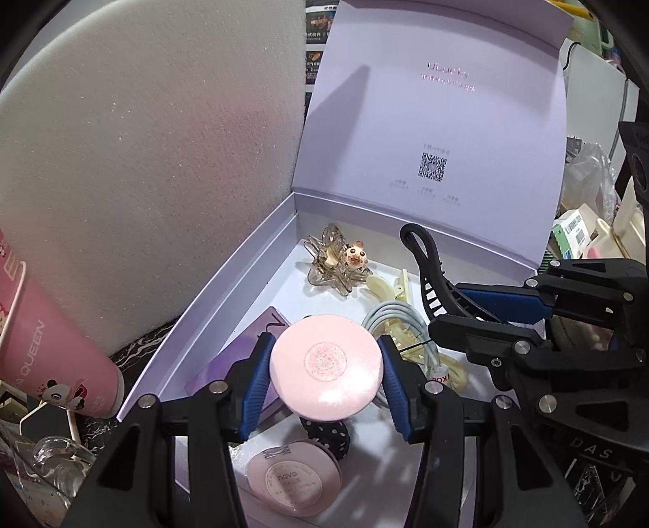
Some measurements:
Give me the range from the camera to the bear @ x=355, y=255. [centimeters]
19.1 centimeters.
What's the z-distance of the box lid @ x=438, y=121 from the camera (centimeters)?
Depth: 14.7 centimeters.
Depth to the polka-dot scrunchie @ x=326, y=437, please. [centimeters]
12.1 centimeters from the camera.
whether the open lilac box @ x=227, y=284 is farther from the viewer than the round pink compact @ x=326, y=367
Yes.
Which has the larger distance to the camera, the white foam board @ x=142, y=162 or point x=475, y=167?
Point x=475, y=167 is the more distant one.
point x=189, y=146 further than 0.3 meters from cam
No.
